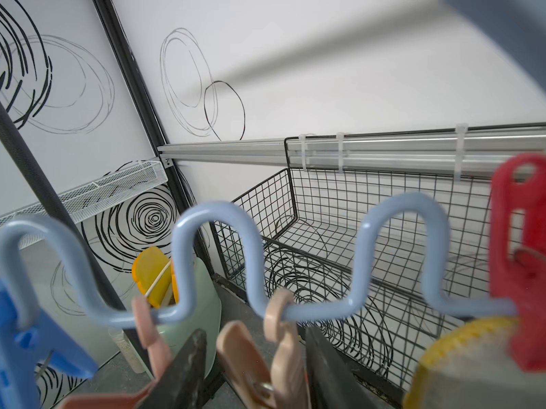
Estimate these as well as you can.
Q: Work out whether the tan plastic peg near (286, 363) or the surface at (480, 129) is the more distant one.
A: The surface at (480, 129).
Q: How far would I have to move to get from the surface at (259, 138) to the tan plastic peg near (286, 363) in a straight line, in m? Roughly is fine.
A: Estimated: 0.37 m.
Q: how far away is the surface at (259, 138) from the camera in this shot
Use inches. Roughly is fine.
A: Around 16 in.
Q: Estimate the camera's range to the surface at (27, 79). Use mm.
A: 440 mm, roughly.
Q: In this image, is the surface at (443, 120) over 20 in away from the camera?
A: no
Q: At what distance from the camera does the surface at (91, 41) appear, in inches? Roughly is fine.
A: I'd say 20 in.
